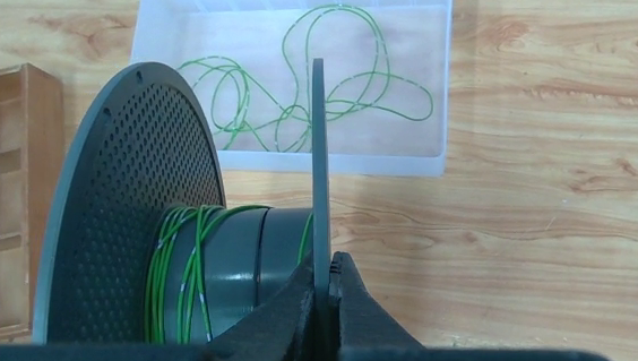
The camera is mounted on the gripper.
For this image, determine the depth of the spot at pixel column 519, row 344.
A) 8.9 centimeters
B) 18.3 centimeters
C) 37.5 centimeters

C

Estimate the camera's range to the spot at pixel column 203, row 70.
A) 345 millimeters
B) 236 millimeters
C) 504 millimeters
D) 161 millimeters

C

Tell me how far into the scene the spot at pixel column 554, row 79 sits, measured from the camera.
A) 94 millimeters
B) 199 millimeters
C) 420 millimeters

C

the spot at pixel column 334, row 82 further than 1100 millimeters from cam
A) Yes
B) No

B

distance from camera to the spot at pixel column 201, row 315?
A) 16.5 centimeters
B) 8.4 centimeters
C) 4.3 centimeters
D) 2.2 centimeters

A

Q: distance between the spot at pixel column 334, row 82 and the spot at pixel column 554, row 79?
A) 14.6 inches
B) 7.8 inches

B

